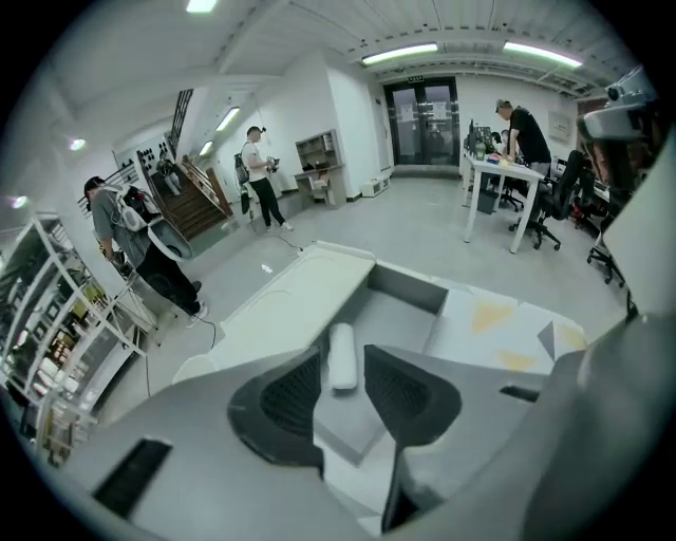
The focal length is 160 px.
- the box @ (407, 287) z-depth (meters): 0.25
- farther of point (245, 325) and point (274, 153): point (274, 153)
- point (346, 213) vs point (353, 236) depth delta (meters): 0.61
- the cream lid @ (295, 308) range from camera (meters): 0.23
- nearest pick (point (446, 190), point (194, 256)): point (194, 256)
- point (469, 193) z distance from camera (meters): 2.34
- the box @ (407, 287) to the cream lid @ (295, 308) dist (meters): 0.18
